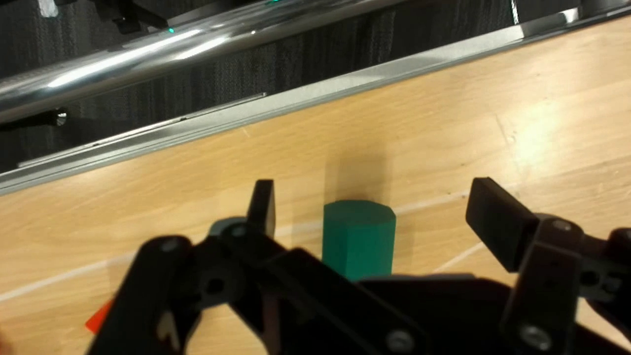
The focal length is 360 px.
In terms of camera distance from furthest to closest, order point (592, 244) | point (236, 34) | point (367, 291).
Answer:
point (236, 34), point (592, 244), point (367, 291)

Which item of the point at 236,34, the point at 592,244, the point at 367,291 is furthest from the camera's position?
the point at 236,34

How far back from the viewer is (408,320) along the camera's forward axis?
7.1 cm

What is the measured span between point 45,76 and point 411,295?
0.732 ft

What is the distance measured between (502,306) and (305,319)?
0.043 m

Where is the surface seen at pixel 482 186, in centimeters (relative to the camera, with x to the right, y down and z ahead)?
(6.9, 0.3, 15.1)

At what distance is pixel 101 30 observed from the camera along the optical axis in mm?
947

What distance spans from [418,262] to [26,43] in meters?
1.208

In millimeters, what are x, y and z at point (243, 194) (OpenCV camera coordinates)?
(-43, 9, 213)

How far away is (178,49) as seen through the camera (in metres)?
0.197

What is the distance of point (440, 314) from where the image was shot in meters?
0.083

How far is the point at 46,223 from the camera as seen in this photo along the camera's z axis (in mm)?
219

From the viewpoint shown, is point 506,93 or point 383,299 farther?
point 506,93

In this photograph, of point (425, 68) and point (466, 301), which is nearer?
point (466, 301)

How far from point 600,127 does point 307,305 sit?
0.208 meters

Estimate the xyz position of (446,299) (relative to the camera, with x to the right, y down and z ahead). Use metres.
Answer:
(0.031, 0.029, 0.088)

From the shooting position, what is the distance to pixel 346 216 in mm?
191

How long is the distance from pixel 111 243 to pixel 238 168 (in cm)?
9.3

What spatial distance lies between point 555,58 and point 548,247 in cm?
14.3

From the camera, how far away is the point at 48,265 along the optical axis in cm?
22.4

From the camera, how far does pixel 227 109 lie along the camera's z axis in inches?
8.07

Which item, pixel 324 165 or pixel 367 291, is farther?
pixel 324 165

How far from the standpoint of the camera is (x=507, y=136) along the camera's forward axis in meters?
0.203
